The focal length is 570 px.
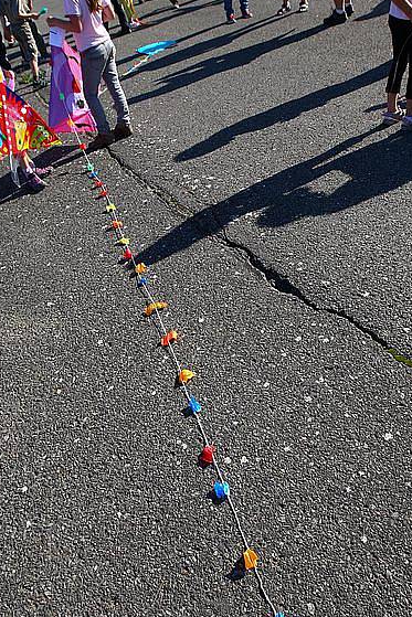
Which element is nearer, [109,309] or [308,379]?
[308,379]

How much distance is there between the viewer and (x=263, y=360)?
311cm

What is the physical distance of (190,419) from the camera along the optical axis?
287 centimetres

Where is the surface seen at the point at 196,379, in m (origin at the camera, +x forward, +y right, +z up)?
(3.09, -0.05, -0.38)

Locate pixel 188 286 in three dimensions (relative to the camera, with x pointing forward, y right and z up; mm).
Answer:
(3789, -117, 146)

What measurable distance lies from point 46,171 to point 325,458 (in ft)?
14.7

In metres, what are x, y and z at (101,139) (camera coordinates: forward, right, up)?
(6.17, -1.13, 1.82)

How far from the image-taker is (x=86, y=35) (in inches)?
211

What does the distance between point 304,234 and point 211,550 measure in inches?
90.8

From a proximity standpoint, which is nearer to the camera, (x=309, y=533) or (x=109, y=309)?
(x=309, y=533)

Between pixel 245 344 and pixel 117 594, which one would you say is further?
pixel 245 344

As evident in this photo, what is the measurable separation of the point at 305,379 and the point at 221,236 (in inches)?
62.5

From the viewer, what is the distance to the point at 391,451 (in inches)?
97.7

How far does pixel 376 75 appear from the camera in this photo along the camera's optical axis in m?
6.14

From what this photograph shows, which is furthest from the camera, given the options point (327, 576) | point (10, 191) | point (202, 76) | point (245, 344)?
point (202, 76)

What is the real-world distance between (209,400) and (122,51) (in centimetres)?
848

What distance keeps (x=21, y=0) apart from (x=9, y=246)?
5.32 m

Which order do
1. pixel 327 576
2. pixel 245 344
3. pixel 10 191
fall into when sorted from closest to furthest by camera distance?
pixel 327 576
pixel 245 344
pixel 10 191

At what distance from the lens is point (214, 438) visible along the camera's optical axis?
2740mm

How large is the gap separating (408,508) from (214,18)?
391 inches

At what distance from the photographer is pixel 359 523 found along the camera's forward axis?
2.26 m

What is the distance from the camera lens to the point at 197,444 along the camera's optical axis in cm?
274

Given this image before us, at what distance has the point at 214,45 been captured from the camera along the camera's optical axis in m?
8.64
